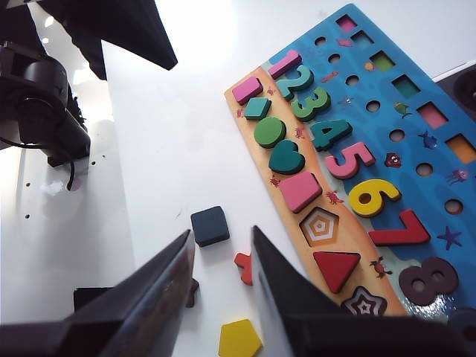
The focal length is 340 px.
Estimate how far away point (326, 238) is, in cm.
29.9
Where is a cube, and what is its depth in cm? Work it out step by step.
Location: (209, 225)
Opposite edges: (204, 210), (214, 243)
Size in pixels = √((214 − 204)² + (243 − 210)²) = 34 px
True size ≈ 3.4 cm
Distance = focal length × true size / size in pixels = 340 × 3.4 / 34 = 34.0 cm
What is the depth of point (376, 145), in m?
0.303
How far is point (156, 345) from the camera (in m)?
0.078
